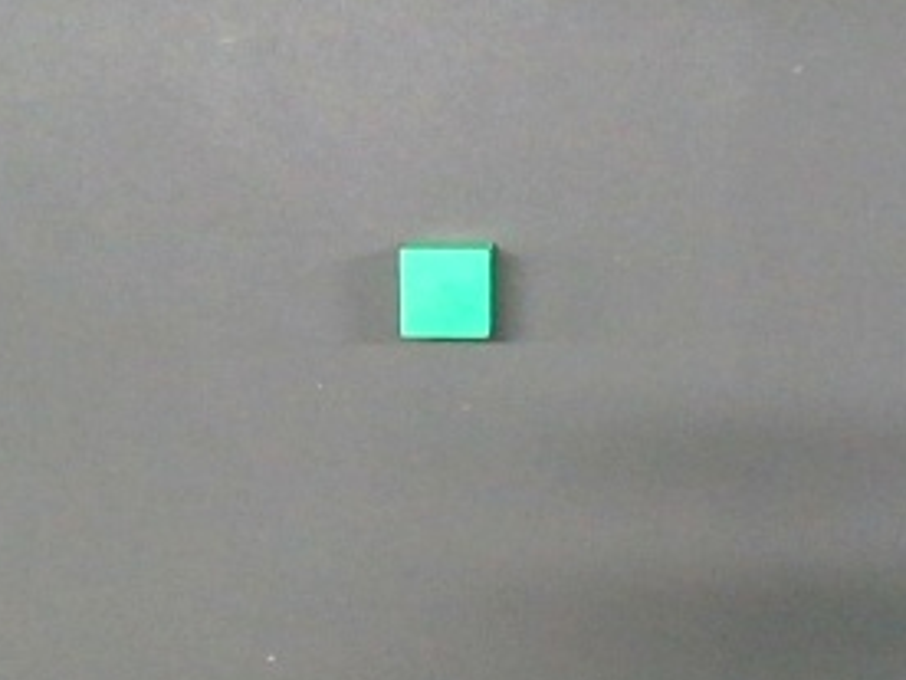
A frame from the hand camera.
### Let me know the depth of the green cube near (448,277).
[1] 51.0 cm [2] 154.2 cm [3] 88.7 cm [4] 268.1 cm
1

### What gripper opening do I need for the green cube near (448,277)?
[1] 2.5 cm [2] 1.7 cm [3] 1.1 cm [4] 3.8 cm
4

